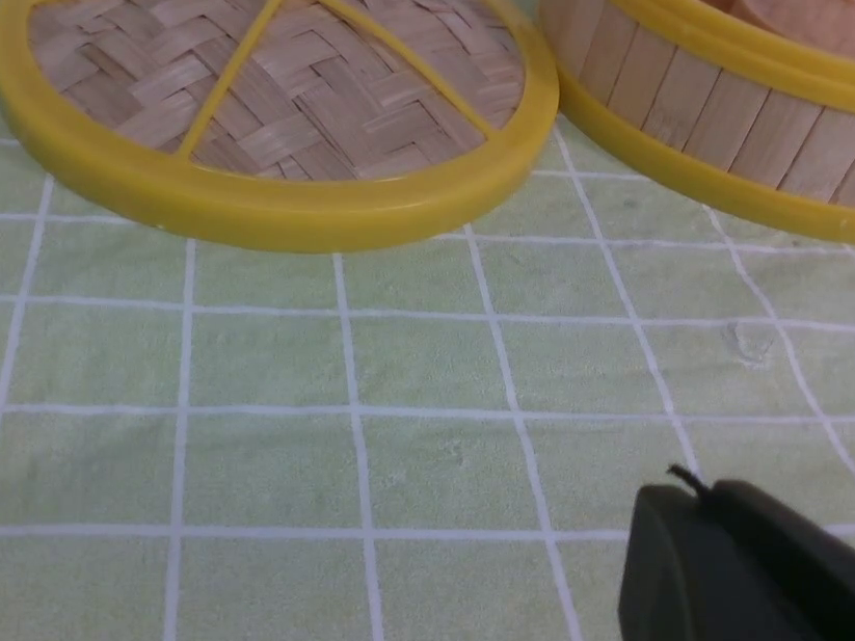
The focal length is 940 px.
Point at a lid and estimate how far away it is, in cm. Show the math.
Position in the image: (279, 88)
Endpoints: (1, 91), (557, 91)
Apparent size = 557 − 1 = 556 px
True size ≈ 21.1 cm
Depth = focal length × true size ÷ apparent size = 940 × 21.1 ÷ 556 = 35.7 cm
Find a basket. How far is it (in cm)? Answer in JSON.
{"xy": [829, 145], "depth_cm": 33.3}
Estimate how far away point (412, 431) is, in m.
0.265
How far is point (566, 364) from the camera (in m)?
0.292
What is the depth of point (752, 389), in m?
0.294
